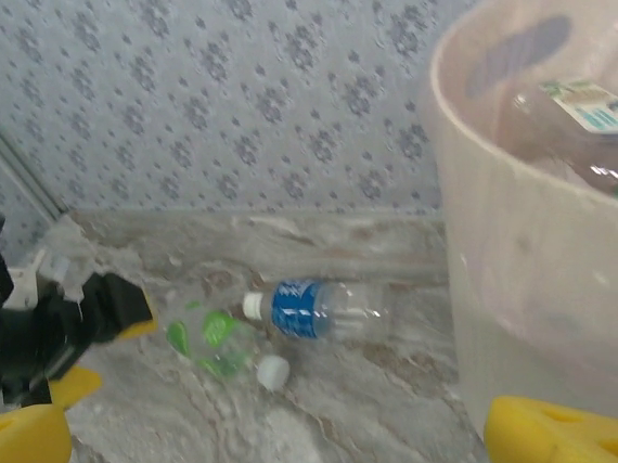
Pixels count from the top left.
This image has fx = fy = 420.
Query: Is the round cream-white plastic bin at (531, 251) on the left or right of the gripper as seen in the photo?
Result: Should be right.
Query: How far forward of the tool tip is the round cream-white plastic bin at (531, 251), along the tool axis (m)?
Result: Still 0.07 m.
